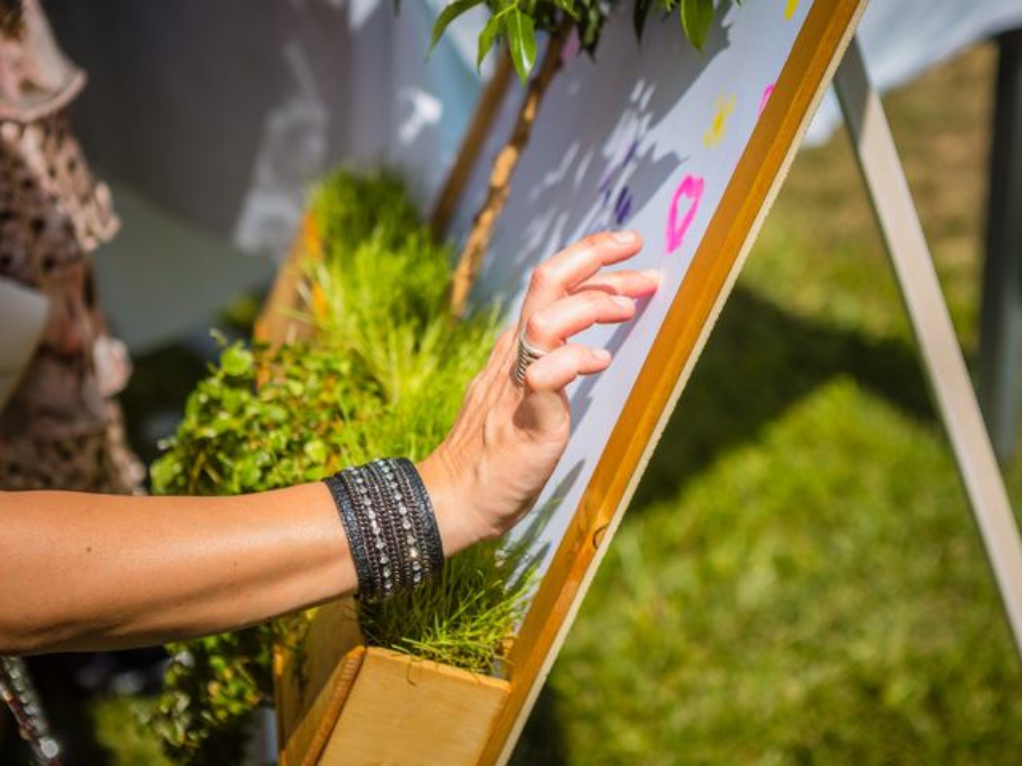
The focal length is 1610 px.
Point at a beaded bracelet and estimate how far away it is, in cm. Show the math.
Location: (387, 525)
Edges: (369, 463), (406, 589)
Size in pixels = √((406 - 369)² + (589 - 463)²) = 131 px
Actual size ≈ 6.0 cm
Depth = focal length · actual size / size in pixels = 1610 · 6.0 / 131 = 73.7 cm
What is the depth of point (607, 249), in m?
0.76
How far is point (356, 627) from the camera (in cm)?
76.7
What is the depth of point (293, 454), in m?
0.88
